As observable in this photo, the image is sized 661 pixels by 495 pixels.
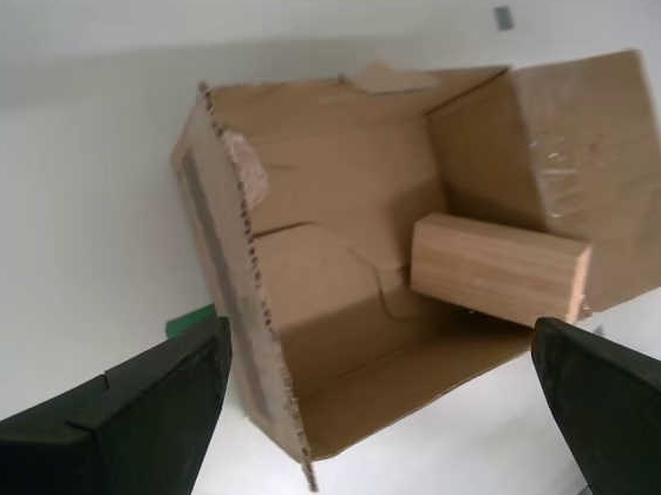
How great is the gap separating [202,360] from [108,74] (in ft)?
0.964

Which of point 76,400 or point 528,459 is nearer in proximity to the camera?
point 76,400

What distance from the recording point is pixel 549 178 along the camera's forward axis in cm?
33.2

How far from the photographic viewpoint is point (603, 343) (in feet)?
0.283

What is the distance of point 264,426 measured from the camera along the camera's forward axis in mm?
287

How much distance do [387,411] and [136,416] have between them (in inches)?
9.20

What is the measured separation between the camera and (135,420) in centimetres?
6.5

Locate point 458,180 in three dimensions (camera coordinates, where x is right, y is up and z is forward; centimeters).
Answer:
(11.4, 5.9, 41.1)

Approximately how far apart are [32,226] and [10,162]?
1.62 inches

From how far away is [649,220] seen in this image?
0.309 meters

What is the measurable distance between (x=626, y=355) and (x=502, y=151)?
304 mm

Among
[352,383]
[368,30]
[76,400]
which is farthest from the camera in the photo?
[368,30]

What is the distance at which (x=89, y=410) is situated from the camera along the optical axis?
0.062 meters

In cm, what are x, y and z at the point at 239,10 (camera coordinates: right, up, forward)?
(-7.1, 18.5, 36.4)

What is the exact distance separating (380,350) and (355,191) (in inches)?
5.27

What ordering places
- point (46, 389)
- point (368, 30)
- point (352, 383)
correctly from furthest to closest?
1. point (368, 30)
2. point (352, 383)
3. point (46, 389)

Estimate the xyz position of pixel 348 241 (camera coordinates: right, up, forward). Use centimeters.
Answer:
(1.5, 0.5, 37.7)

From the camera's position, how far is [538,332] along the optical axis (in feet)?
0.334

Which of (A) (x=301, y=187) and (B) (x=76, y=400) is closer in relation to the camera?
(B) (x=76, y=400)

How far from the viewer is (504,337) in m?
0.352

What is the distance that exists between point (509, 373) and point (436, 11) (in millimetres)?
366

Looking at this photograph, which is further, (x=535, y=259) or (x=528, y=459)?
(x=528, y=459)

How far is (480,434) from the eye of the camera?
17.01 inches
